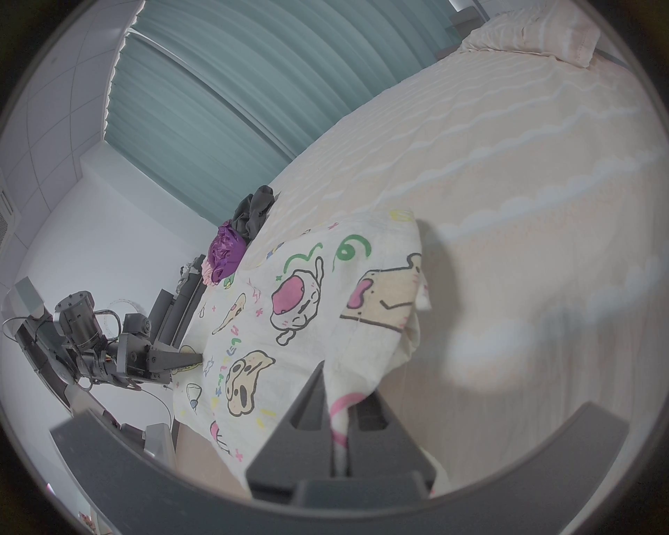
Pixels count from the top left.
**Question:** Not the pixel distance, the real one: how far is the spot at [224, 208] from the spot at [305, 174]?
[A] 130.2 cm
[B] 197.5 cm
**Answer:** B

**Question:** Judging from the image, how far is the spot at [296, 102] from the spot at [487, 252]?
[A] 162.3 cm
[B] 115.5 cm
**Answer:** A

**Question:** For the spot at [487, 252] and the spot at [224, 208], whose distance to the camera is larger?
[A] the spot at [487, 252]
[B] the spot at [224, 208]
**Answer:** B

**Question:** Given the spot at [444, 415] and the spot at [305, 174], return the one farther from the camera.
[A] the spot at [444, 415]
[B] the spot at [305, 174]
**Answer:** B

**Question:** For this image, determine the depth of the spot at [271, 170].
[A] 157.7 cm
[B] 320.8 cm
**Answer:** A

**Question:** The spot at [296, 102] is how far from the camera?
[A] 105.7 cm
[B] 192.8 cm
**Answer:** A

